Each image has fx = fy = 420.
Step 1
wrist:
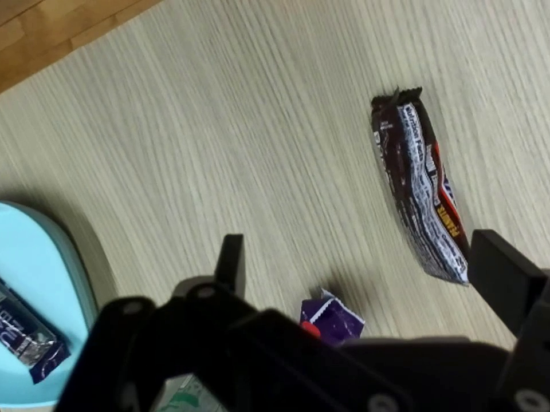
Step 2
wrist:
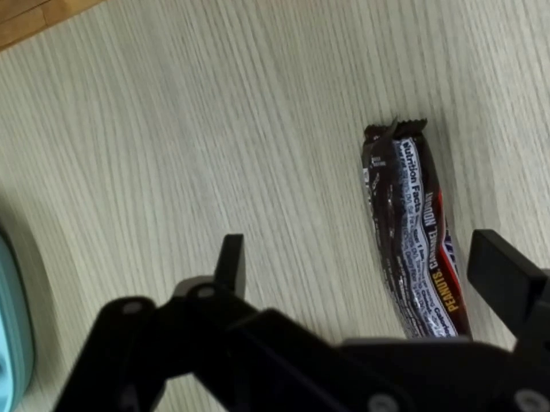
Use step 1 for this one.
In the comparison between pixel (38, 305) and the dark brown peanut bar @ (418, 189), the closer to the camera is the dark brown peanut bar @ (418, 189).
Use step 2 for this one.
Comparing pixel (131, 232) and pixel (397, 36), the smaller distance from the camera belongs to pixel (397, 36).
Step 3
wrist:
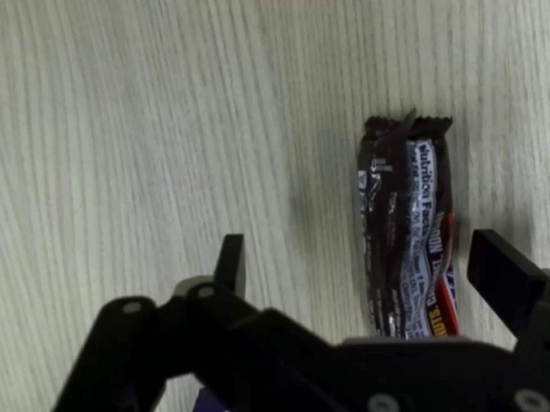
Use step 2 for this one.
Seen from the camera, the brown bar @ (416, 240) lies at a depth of 19.4 centimeters.
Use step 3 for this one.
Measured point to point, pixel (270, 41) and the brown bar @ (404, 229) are 9.7 centimeters apart.
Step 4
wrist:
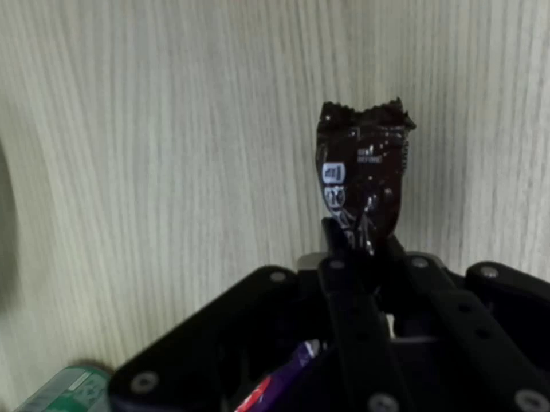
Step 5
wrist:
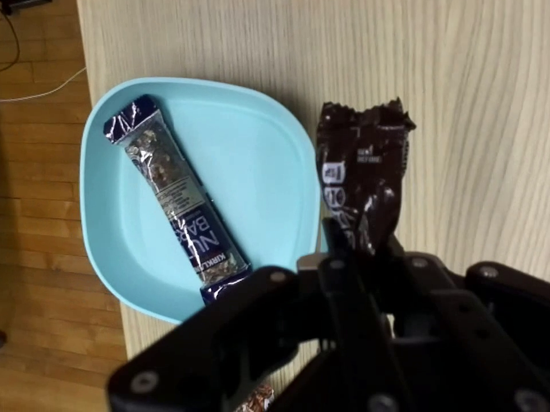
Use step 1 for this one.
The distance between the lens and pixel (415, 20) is 25.7 centimeters.
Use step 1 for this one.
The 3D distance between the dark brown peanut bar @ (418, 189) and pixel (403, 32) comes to 9.9 centimeters.
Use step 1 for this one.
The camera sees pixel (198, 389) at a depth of 32.5 centimeters.
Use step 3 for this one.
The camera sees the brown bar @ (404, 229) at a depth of 15.1 centimeters.
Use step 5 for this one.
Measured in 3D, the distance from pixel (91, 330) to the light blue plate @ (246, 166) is 137.1 centimeters.
